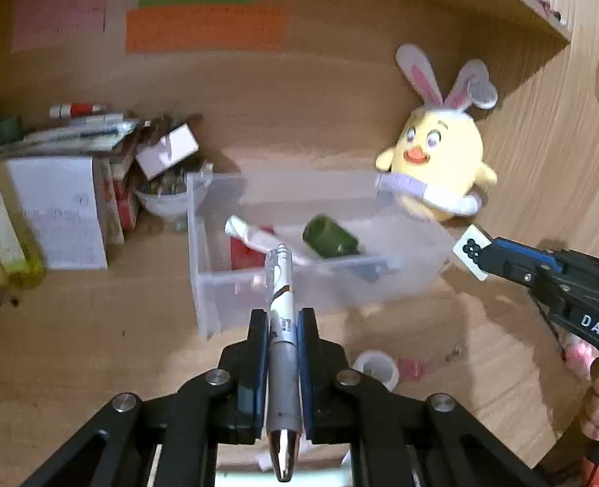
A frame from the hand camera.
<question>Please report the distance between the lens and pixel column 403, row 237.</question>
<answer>I'd say 373 millimeters.</answer>
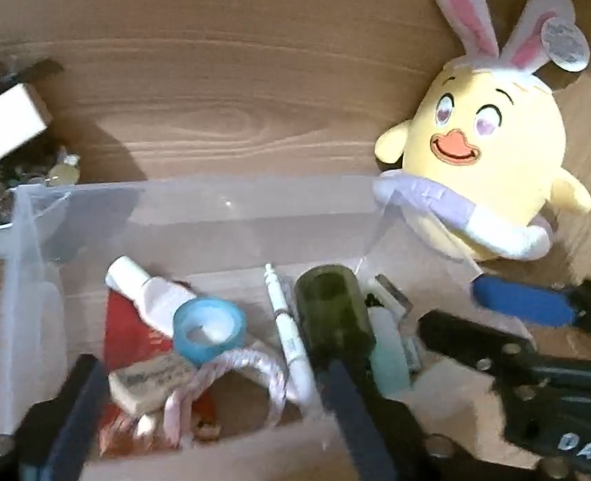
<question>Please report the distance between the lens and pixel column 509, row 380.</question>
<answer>I'd say 134 millimeters.</answer>
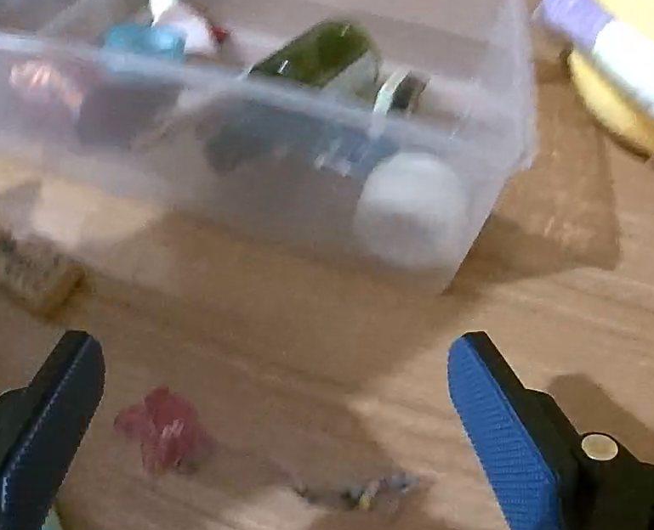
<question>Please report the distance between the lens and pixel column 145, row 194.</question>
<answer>I'd say 204 millimeters.</answer>
